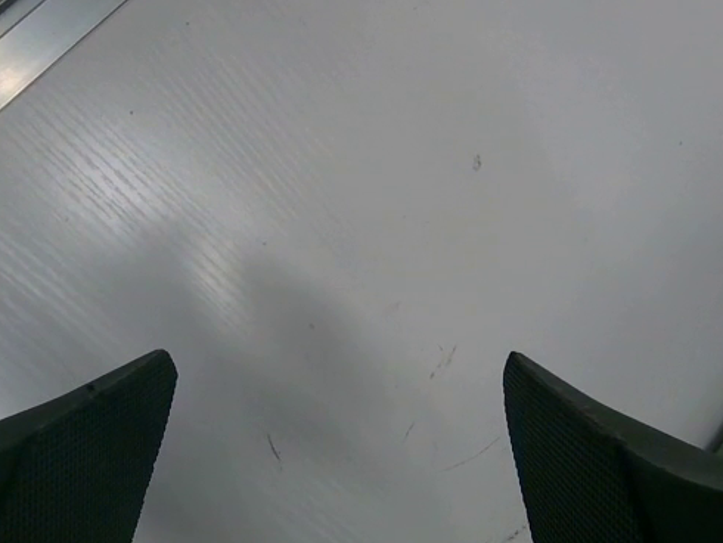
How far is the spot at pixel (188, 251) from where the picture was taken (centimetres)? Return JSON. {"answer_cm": 24.7}
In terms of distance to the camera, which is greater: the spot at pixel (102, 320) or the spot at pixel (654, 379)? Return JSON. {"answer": "spot at pixel (654, 379)"}
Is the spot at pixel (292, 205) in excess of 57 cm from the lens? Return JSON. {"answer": false}
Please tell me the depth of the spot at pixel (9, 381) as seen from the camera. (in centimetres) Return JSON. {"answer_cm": 22.6}
